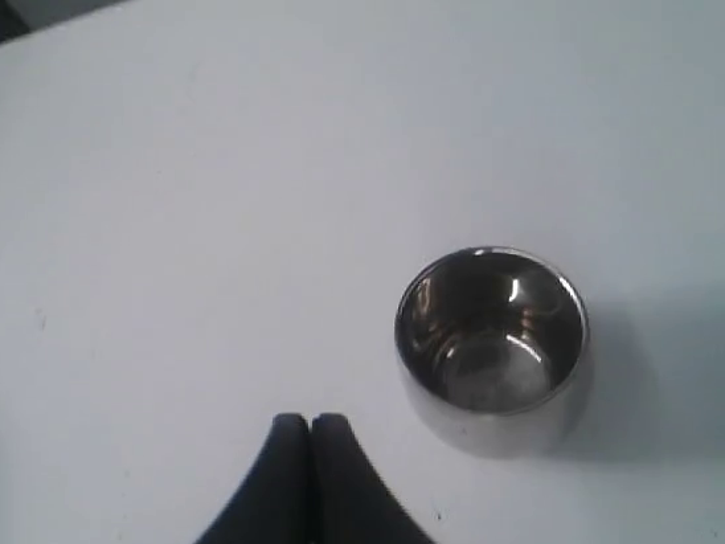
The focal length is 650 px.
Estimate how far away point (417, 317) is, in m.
0.268
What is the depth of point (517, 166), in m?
0.360
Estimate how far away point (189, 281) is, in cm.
39.4
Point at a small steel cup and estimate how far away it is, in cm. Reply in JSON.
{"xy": [491, 323], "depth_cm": 29.9}
